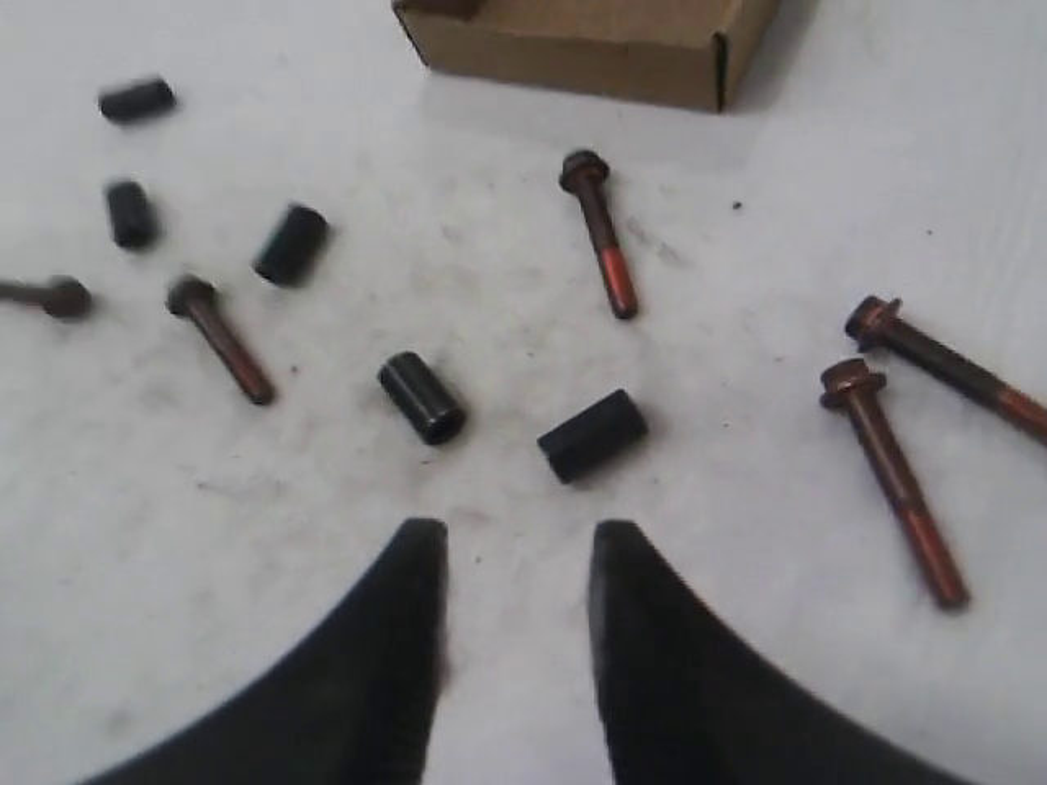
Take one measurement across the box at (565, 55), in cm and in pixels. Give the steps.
True span ≈ 15.0 cm
Opposite edges: (421, 55), (751, 55)
Span in the image = 751 - 421 = 330 px
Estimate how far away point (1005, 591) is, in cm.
22.4
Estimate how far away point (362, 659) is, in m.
0.079
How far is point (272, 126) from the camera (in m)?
0.400
